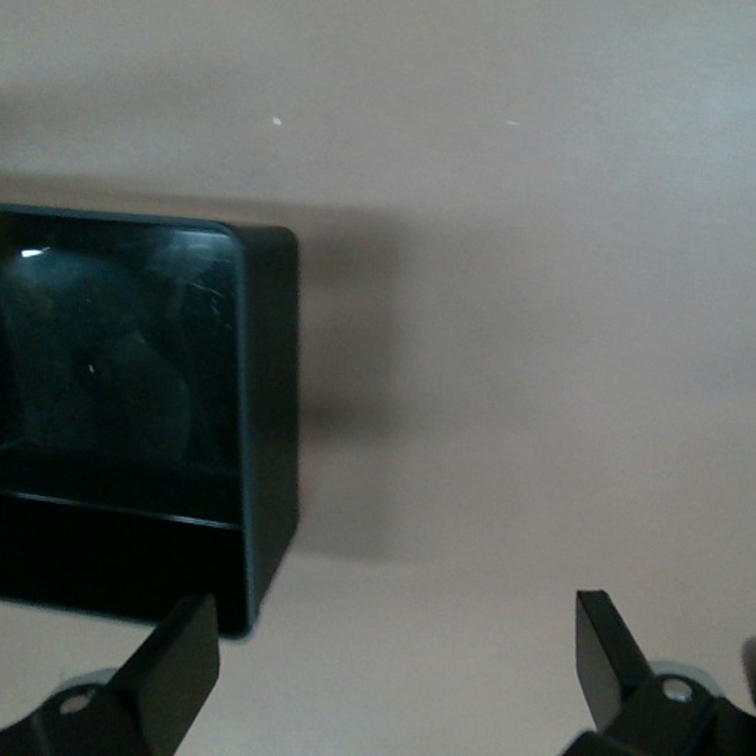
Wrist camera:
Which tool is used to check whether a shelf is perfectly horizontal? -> A spirit level
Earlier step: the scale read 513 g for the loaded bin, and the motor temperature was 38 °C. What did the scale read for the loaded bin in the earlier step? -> The scale read 513 g for the loaded bin.
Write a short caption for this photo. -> A dark, shiny-bottomed container sits on a pale surface near a robot's gripper.
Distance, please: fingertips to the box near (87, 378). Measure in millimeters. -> 366 millimetres
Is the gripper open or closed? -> Open
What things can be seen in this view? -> A black open box, two black gripper fingers and a plain light-coloured surface with a few tiny white specks.
